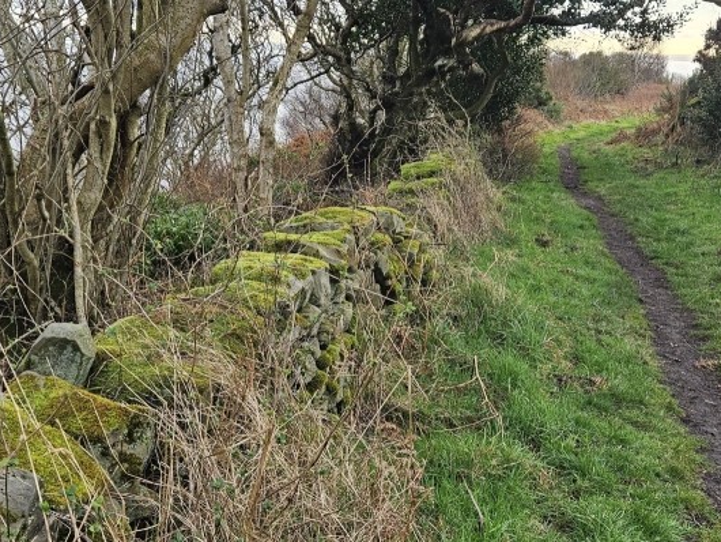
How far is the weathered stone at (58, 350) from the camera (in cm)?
285.5
